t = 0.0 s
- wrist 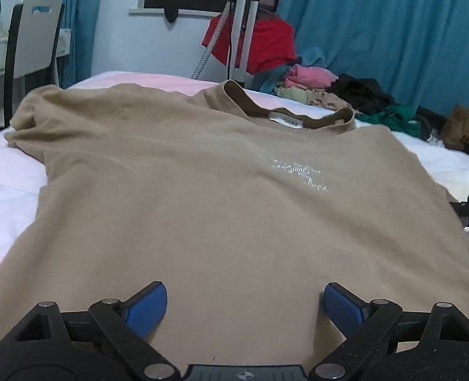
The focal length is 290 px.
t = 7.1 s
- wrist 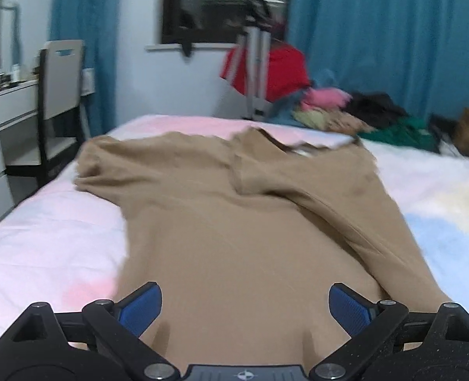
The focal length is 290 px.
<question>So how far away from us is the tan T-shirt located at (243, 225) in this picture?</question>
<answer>12.3 inches</answer>
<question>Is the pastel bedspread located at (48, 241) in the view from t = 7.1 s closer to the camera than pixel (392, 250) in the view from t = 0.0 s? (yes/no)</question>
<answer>No</answer>
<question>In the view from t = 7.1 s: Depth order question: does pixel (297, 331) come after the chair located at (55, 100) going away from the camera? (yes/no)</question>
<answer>No</answer>
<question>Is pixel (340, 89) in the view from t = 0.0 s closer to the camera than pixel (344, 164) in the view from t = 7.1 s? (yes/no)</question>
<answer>No</answer>
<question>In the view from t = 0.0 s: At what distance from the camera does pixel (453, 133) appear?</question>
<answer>50.9 inches</answer>
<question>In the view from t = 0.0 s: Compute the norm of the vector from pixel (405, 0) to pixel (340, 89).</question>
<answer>29.6 inches</answer>
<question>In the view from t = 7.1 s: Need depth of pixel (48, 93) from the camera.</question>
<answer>38.5 inches</answer>
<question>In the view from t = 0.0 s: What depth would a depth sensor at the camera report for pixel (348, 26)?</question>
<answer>50.4 inches</answer>
